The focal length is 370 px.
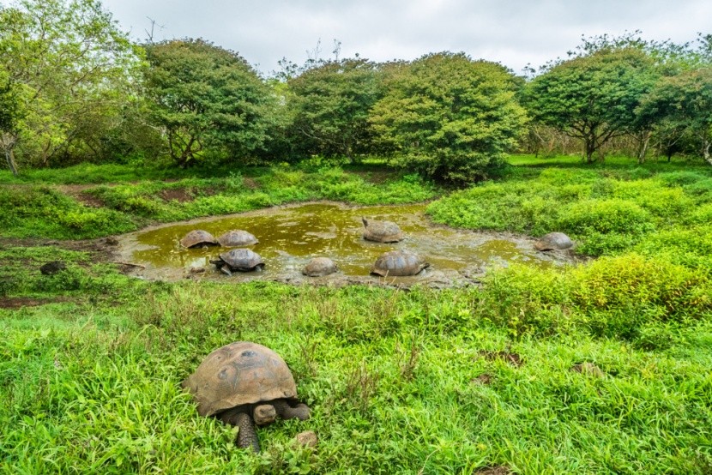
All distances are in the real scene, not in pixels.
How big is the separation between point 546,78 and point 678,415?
79.5 ft

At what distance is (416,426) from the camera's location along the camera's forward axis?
3.27 meters

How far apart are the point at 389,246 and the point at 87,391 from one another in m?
9.09

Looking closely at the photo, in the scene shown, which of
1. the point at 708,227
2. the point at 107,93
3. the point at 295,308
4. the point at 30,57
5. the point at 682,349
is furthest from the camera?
the point at 107,93

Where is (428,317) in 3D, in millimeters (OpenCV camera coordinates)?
(1060, 1173, 5445)

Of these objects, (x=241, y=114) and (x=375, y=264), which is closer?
(x=375, y=264)

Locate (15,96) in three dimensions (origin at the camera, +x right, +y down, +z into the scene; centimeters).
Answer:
(-797, -330, 870)

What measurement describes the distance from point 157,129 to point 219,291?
16.7m

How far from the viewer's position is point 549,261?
995 cm

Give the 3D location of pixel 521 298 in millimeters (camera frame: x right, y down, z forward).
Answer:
(2491, 925, 5617)

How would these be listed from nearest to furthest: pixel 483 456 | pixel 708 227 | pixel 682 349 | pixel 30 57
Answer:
pixel 483 456
pixel 682 349
pixel 708 227
pixel 30 57

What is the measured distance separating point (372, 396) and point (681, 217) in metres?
12.2

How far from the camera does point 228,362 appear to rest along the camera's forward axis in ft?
11.8

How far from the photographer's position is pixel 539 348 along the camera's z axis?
4.58 meters

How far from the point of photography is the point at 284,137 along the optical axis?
23.4m

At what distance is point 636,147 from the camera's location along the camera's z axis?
25172 mm

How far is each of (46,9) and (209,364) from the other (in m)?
14.5

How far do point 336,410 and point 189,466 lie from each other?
4.33 feet

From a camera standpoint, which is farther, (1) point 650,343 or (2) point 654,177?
(2) point 654,177

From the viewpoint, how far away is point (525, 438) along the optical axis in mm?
3162

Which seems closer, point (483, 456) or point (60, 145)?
point (483, 456)

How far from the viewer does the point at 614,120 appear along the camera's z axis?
19.9 meters

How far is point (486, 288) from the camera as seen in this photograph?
6230mm
